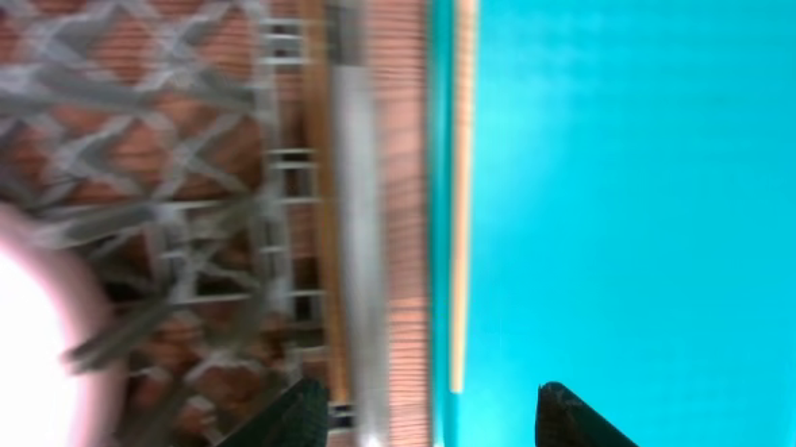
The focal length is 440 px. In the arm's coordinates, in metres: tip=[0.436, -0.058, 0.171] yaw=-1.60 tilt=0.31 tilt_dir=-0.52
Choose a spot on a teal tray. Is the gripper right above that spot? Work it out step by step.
Teal tray: at (668, 189)
Going straight down, the gripper lands at: (389, 246)
Error right in the image ≈ 0.178 m
Error up in the image ≈ 0.035 m
Image right, in the arm's axes = (cos(yaw), sin(yaw)) = (cos(-1.60), sin(-1.60)) = (-0.029, -1.000)
Image up, in the arm's axes = (-sin(yaw), cos(yaw)) = (1.000, -0.029)
Move = error right * image right + error up * image up = 0.178 * (-0.029, -1.000) + 0.035 * (1.000, -0.029) = (0.030, -0.179) m
Goal = tip + move = (0.436, -0.058) + (0.030, -0.179) = (0.466, -0.237) m
Distance to move = sqrt(0.030^2 + (-0.179)^2) = 0.181 m
Lined up (within 0.02 m)? 0.181 >= 0.02, so no
